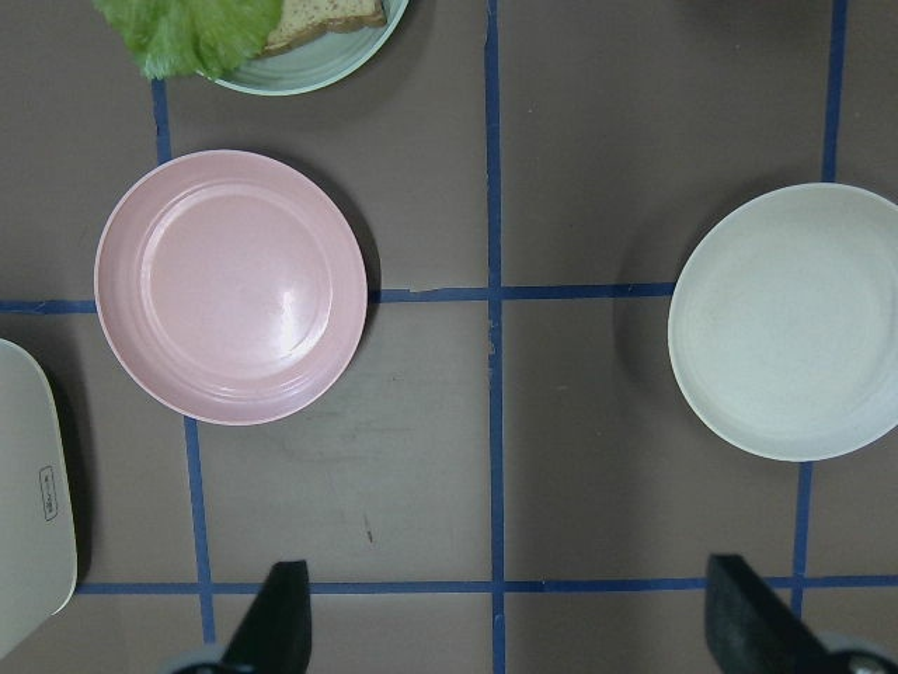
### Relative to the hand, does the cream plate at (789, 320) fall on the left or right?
The cream plate at (789, 320)? right.

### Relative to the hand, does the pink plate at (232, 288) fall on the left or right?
The pink plate at (232, 288)? left.

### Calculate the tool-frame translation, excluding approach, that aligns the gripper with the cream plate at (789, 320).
Move the gripper 23.2 cm right and 3.5 cm up.

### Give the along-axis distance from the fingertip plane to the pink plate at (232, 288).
Roughly 34.0 cm ahead of the tips.

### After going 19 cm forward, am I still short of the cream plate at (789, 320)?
yes

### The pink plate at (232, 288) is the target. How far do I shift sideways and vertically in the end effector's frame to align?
Aligning the claw with the pink plate at (232, 288) in the gripper's frame takes 18.2 cm left and 5.8 cm up.

